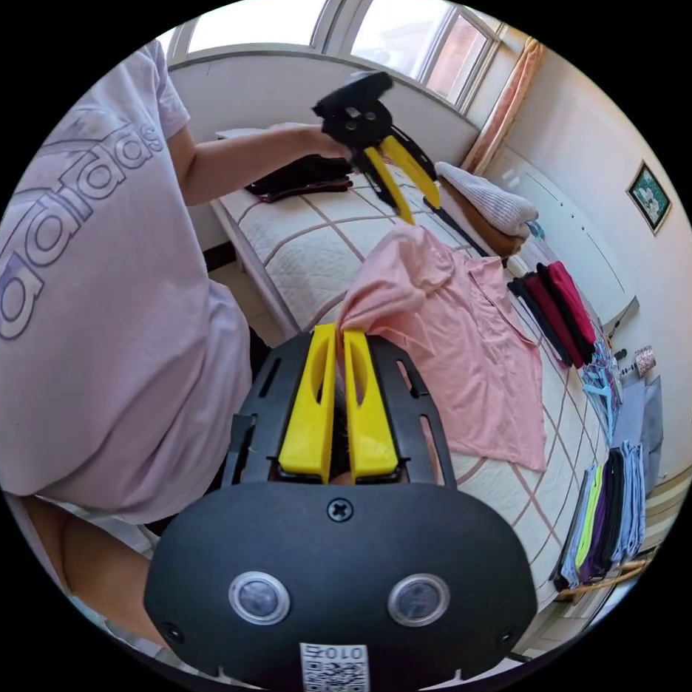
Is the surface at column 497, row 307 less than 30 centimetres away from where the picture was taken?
No.
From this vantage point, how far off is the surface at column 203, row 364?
It's roughly 21.0 centimetres from the lens.
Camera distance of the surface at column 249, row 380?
It's about 28.8 centimetres away.
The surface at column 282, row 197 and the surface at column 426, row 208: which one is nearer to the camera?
The closer one is the surface at column 282, row 197.
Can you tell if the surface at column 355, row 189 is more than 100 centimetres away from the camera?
No.
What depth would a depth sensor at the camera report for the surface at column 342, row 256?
Its depth is about 42.6 centimetres.
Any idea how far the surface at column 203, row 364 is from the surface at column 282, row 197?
Best guess: 53.0 centimetres.
